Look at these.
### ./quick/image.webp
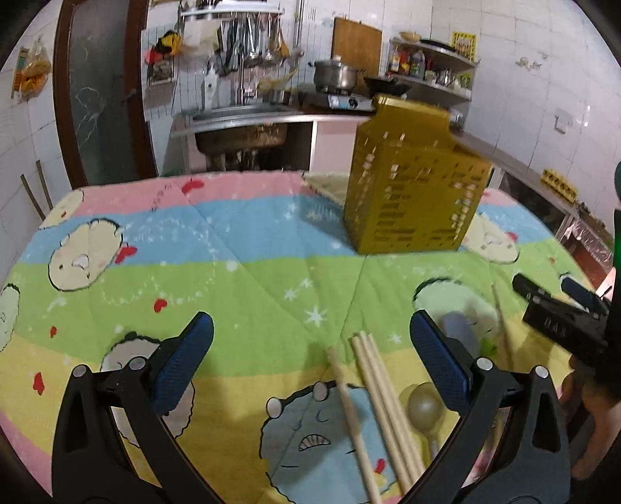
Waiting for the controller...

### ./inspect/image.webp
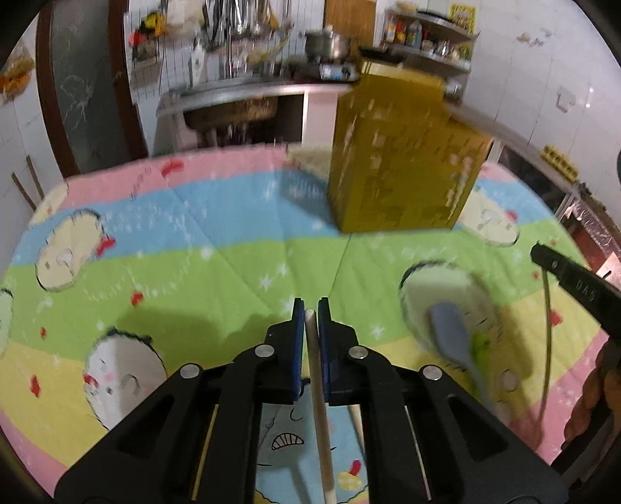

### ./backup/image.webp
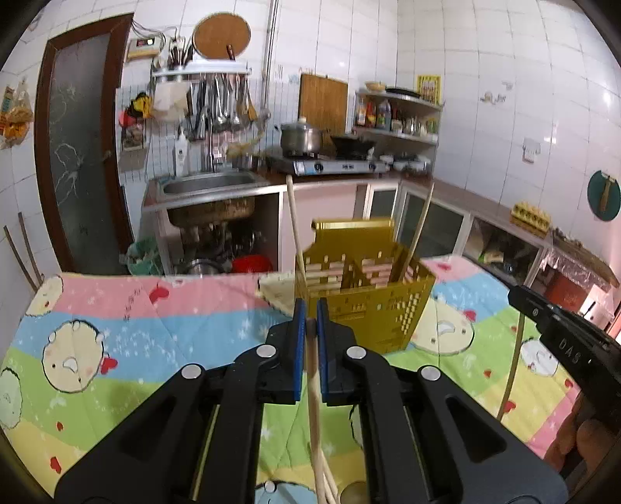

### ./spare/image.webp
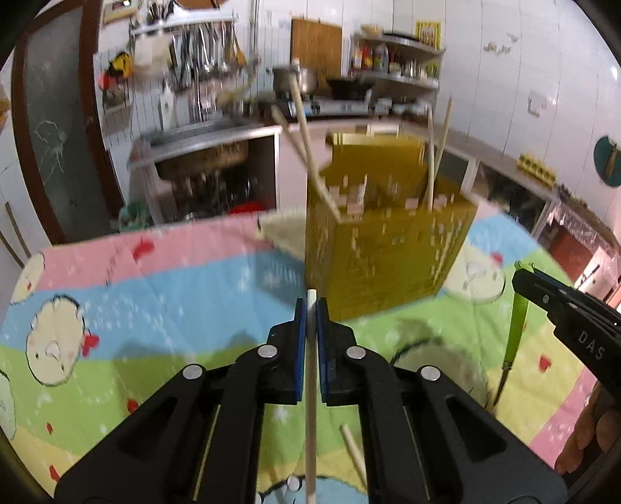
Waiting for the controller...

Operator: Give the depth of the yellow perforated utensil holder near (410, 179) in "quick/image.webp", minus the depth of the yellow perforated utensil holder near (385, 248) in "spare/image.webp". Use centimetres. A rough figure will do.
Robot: 3cm
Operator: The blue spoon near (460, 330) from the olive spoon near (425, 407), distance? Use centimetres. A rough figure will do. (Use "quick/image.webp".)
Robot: ~8cm
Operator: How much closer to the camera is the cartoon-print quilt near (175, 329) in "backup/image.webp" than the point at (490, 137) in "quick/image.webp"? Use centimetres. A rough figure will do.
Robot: 107cm
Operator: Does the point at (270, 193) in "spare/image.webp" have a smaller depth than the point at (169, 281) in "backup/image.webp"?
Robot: Nope
